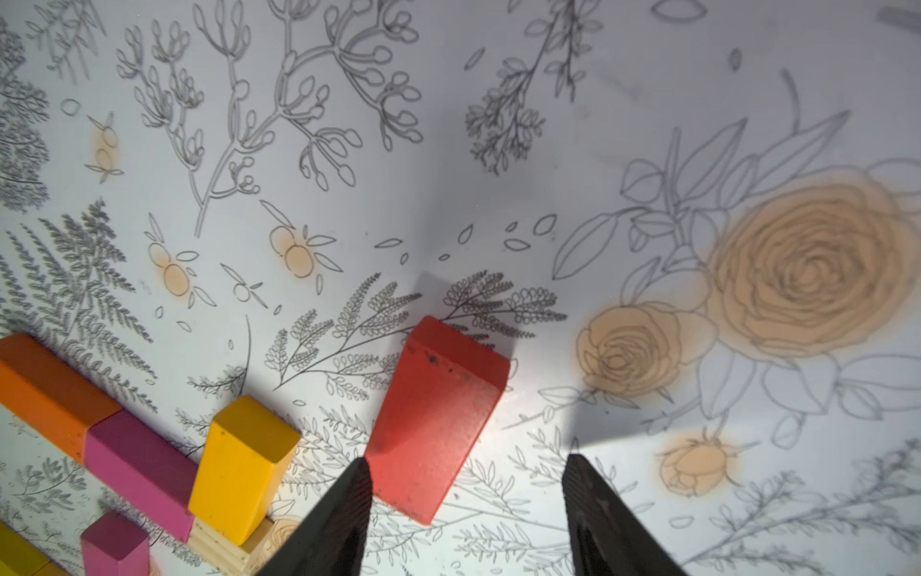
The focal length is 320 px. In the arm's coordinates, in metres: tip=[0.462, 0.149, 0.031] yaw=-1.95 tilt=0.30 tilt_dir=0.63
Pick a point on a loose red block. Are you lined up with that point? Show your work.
Loose red block: pixel (438, 414)
Going straight down, the gripper lands at: (466, 474)
Offset right in the image ≈ -0.008 m
Offset up in the image ≈ 0.017 m
Image right, in the arm's axes = (cos(yaw), sin(yaw)) = (cos(-1.95), sin(-1.95)) = (-0.370, -0.929)
Image up, in the arm's axes = (-sin(yaw), cos(yaw)) = (0.929, -0.370)
Move = offset right × image right + offset up × image up = -0.008 × (-0.370, -0.929) + 0.017 × (0.929, -0.370) = (0.019, 0.001) m
Goal = tip + move = (0.462, 0.149) + (0.019, 0.001) = (0.481, 0.150) m
Length of the move = √(0.019² + 0.001²) = 0.019 m
Lined up (within 0.02 m)? 0.019 < 0.02, so yes
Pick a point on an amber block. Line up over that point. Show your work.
Amber block: pixel (241, 463)
Going straight down, the gripper lands at: (466, 474)
Offset right in the image ≈ -0.088 m
Offset up in the image ≈ -0.018 m, ignoring height (the point only appears above the landing spot because of the viewpoint)
Image right, in the arm's axes = (cos(yaw), sin(yaw)) = (cos(-1.95), sin(-1.95)) = (-0.370, -0.929)
Image up, in the arm's axes = (-sin(yaw), cos(yaw)) = (0.929, -0.370)
Move = offset right × image right + offset up × image up = -0.088 × (-0.370, -0.929) + (-0.018) × (0.929, -0.370) = (0.016, 0.088) m
Goal = tip + move = (0.462, 0.149) + (0.016, 0.088) = (0.478, 0.237) m
Length of the move = √(0.016² + 0.088²) = 0.089 m
Lined up to begin with (within 0.02 m)? 0.089 ≥ 0.02, so no
